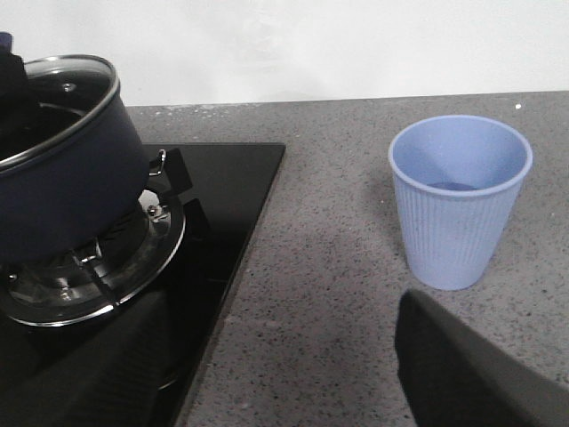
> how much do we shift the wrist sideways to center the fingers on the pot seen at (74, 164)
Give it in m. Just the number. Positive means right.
-0.142
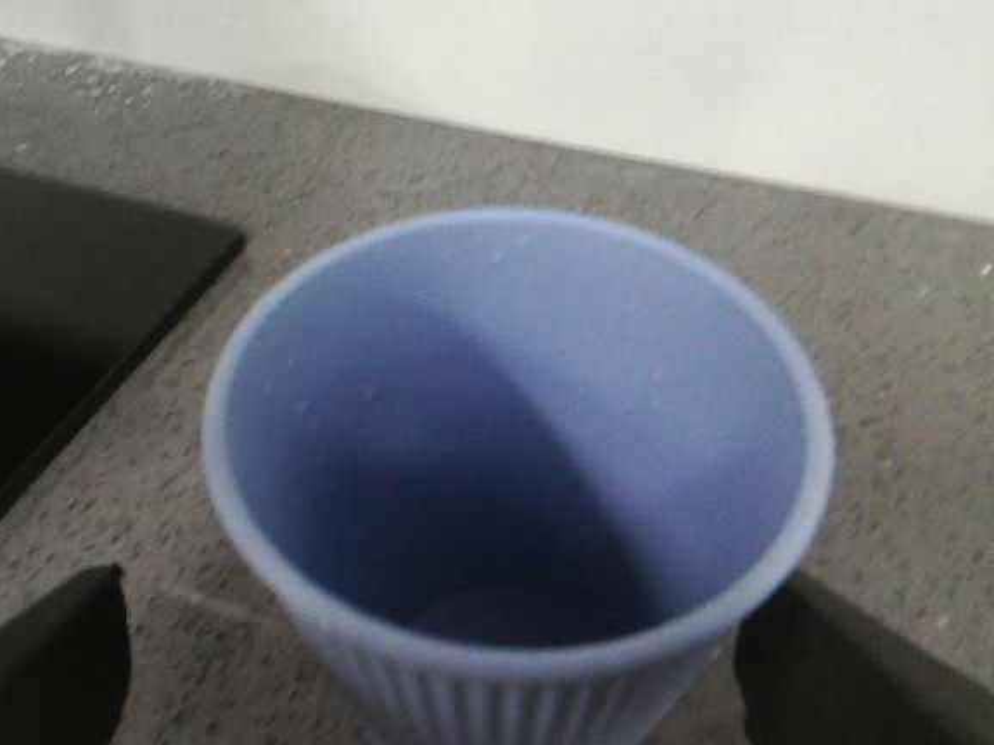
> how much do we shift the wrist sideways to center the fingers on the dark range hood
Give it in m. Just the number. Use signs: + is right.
-0.141
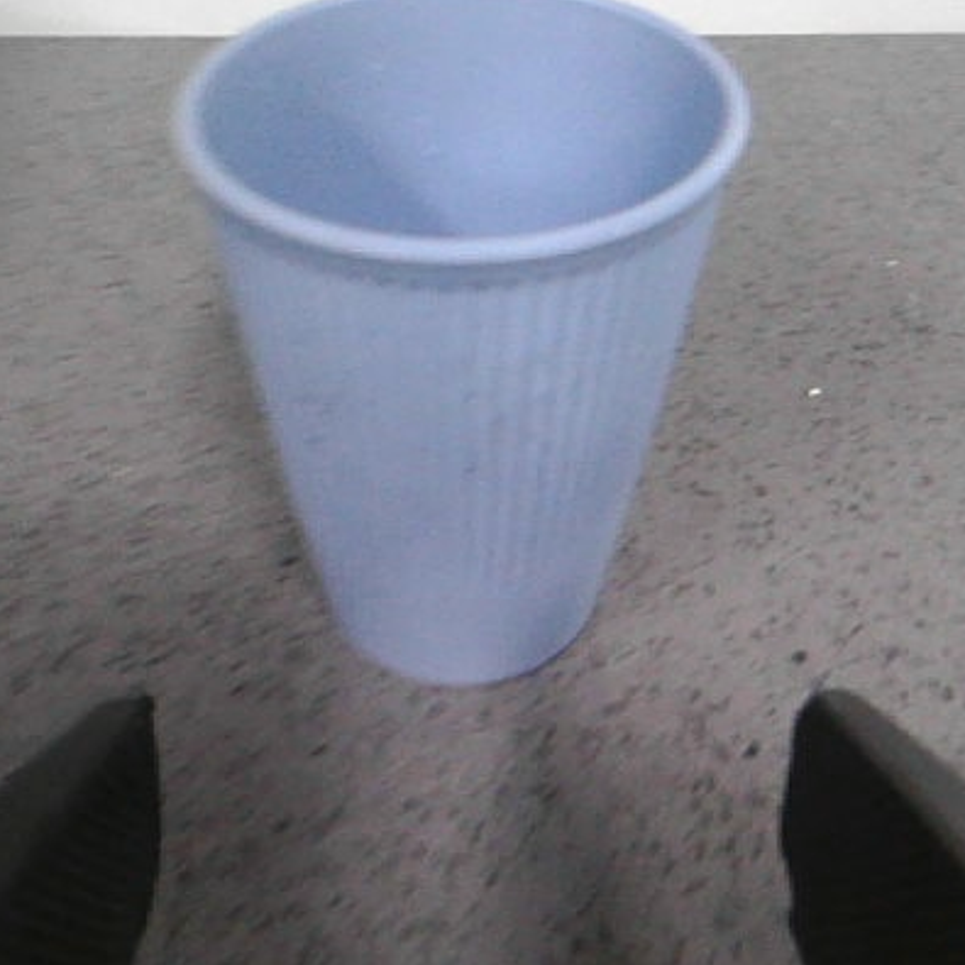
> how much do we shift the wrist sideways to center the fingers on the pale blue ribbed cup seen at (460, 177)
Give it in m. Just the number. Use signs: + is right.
-0.006
